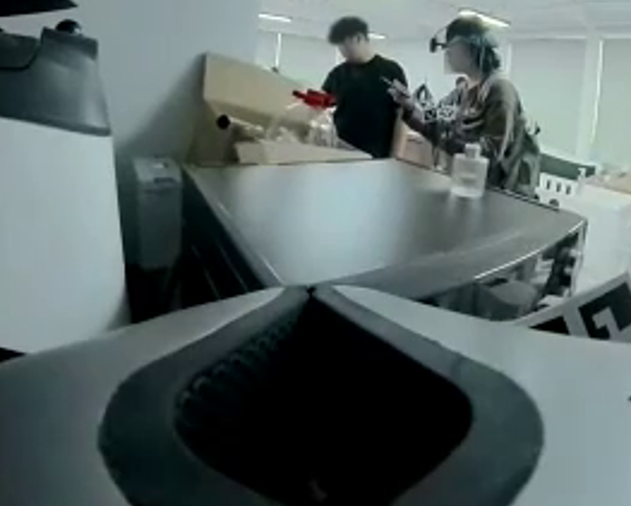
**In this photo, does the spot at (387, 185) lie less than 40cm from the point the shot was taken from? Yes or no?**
no

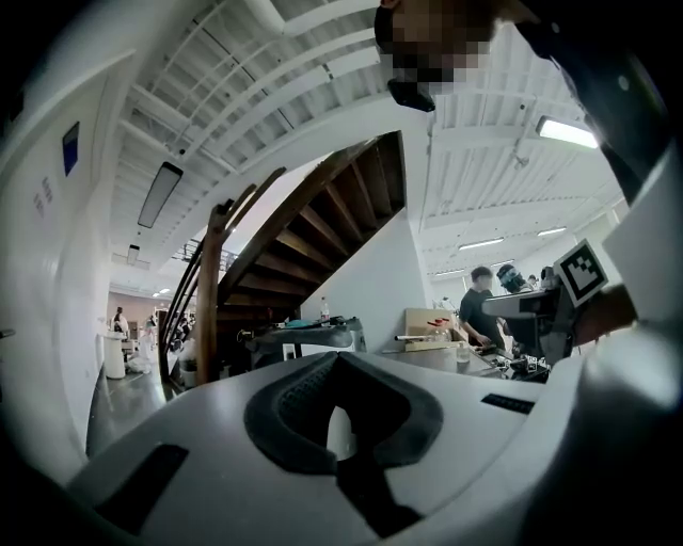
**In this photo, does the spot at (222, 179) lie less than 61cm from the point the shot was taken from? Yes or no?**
no

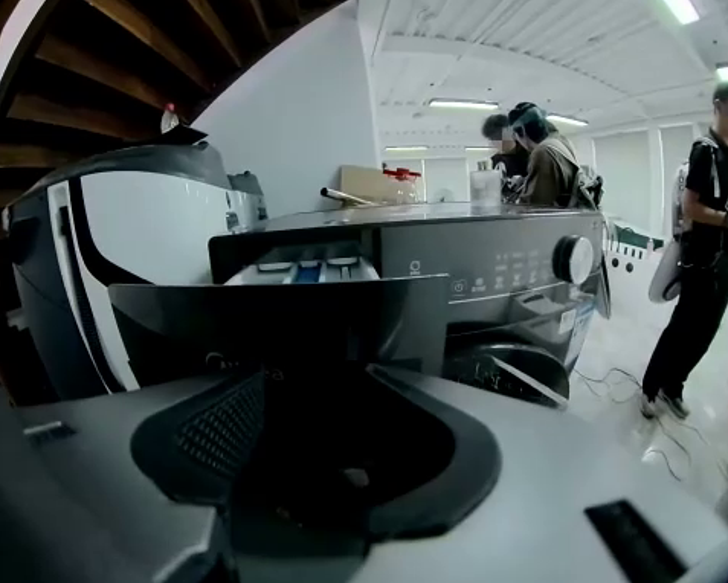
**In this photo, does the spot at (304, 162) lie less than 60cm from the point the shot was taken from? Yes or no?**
no

